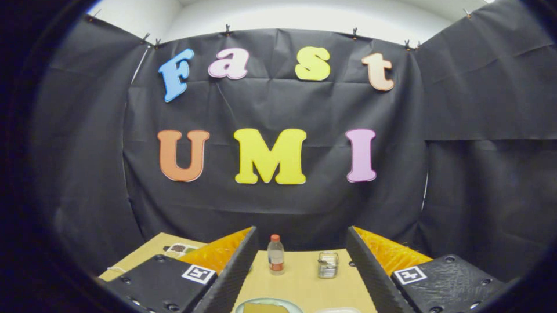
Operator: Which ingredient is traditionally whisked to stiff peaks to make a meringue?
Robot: Egg whites
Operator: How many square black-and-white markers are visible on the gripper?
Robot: There are two such markers.
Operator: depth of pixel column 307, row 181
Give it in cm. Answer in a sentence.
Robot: Looking through the camera, pixel column 307, row 181 is about 91.5 cm away.
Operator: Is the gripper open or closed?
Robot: The gripper is open.
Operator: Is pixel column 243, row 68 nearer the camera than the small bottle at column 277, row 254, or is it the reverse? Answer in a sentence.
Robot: Looking at pixel column 243, row 68 and the small bottle at column 277, row 254, the camera sits closer to the small bottle at column 277, row 254.
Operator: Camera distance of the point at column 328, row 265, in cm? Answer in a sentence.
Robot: The point at column 328, row 265 sits 56.5 cm from the camera.
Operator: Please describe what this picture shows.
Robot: A wide-angle view past two black and orange gripper fingers shows a table with a bottle and other items before a dark curtain bearing colourful letters.
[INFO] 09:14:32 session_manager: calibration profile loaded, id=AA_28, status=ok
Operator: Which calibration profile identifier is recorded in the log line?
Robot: AA_28
